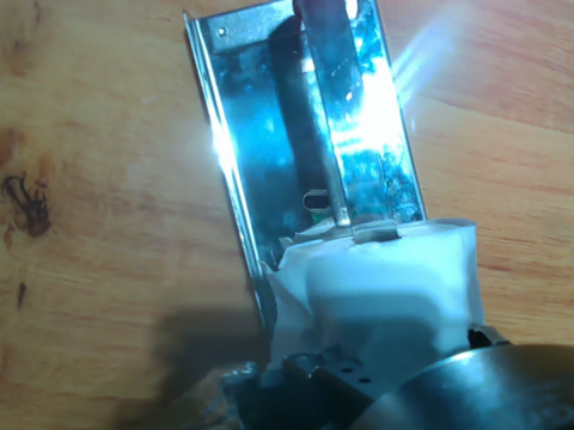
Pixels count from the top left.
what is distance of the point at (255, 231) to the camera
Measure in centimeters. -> 29.2 centimeters
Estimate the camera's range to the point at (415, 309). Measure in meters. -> 0.173 meters
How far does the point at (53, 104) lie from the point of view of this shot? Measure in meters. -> 0.289 meters
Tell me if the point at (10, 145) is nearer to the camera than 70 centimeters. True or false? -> true
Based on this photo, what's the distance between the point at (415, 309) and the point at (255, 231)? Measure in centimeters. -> 13.5 centimeters
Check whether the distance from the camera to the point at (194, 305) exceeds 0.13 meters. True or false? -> true
